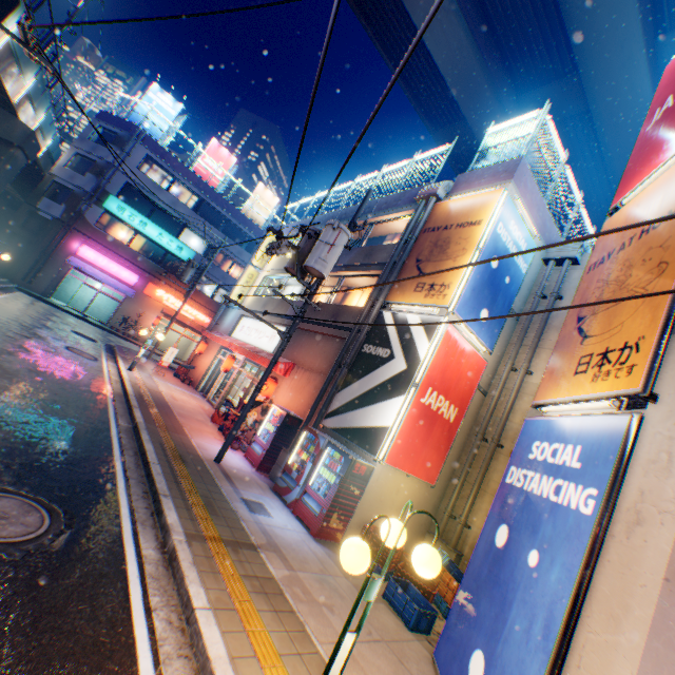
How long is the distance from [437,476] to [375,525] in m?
2.73

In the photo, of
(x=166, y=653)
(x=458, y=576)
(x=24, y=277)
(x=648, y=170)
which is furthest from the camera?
(x=24, y=277)

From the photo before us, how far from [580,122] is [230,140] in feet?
251

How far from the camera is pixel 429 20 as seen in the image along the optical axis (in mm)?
2311

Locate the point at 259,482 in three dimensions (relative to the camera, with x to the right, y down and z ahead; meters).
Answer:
(-2.28, 4.27, 9.93)

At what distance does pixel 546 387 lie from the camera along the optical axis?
6.21 m

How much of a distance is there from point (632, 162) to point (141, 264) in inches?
1284

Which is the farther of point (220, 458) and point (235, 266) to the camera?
point (235, 266)

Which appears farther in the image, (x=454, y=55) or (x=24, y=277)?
(x=24, y=277)

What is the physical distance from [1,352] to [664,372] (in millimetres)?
14925

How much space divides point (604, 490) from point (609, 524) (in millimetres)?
396

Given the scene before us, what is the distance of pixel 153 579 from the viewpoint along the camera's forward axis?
14.7 feet

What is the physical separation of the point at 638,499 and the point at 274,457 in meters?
9.53

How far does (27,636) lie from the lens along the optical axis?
307 cm

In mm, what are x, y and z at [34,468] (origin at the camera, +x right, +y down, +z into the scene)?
(-4906, 2125, 5461)

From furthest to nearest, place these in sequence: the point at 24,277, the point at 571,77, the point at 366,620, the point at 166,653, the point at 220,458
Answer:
1. the point at 24,277
2. the point at 571,77
3. the point at 220,458
4. the point at 366,620
5. the point at 166,653

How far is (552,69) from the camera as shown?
1958 centimetres

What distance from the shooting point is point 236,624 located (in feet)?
13.7

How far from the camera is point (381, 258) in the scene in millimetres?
13578

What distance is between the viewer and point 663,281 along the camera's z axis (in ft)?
14.7

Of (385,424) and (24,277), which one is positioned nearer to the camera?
(385,424)

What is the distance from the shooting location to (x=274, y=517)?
8.02 m

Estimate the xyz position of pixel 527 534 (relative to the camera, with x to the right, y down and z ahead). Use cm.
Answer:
(265, 274, 470)
